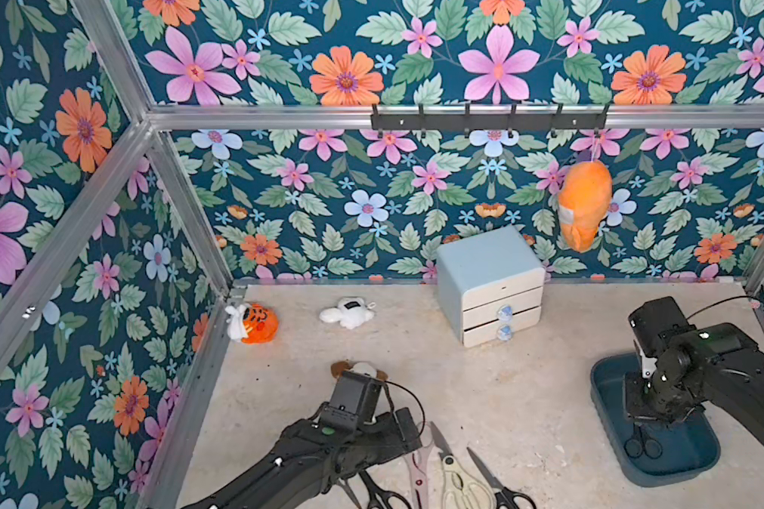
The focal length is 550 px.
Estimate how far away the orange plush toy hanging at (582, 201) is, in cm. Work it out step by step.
True span ≈ 15.0 cm
Edge pixels: (564, 238), (601, 164)
Apparent span = sqrt((601 - 564)^2 + (238 - 164)^2) = 83 px
Depth = focal length * true span / apparent span = 550 * 15.0 / 83 = 99.4 cm
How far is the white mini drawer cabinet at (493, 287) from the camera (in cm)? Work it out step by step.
True span ≈ 21.9 cm
Edge pixels: (483, 233), (503, 341)
Apparent span = sqrt((503 - 483)^2 + (341 - 233)^2) = 110 px
Depth = focal length * true span / apparent span = 550 * 21.9 / 110 = 109.5 cm
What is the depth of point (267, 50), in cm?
87.7
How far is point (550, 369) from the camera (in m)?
1.088
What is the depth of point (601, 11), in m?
0.835
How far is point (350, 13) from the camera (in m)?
0.832
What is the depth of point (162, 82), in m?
0.917
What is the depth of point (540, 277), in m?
1.041
